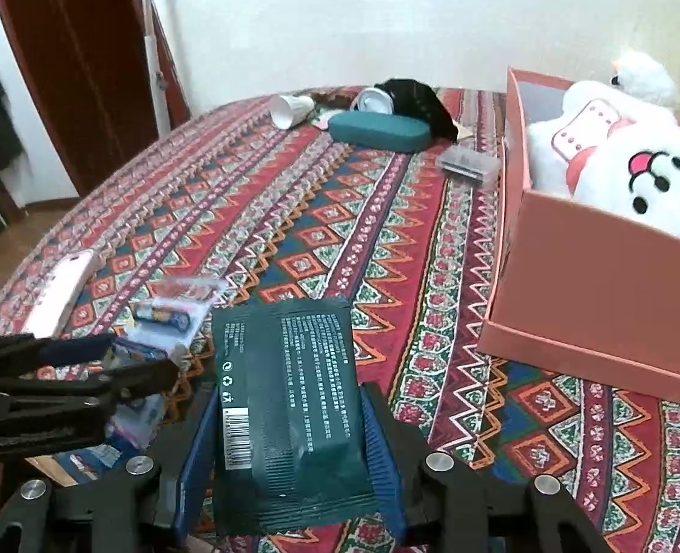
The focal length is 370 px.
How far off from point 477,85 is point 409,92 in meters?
0.404

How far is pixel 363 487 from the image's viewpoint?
0.327ft

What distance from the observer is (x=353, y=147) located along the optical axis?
1.721 feet

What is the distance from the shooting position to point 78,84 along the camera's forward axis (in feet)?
4.047

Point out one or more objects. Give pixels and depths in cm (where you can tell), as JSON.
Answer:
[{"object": "pink box", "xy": [626, 305]}, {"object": "green sachet", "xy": [287, 403], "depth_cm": 10.7}]

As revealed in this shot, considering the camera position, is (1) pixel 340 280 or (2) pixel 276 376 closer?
(2) pixel 276 376

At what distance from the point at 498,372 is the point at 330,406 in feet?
0.588

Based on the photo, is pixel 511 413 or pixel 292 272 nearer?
pixel 511 413

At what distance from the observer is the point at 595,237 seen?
16.9 cm

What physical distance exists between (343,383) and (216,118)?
0.834 meters

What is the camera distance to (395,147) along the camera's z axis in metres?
0.485

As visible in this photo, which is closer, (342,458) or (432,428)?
(342,458)

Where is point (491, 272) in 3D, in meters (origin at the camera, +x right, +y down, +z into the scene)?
(0.133, -0.005, 0.310)

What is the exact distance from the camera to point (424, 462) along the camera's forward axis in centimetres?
7.5

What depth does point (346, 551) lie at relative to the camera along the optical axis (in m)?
0.161

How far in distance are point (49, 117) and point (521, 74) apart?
1.776m

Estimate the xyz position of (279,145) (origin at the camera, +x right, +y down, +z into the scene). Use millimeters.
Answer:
(-93, -211, 572)

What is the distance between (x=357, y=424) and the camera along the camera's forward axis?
10.5 cm
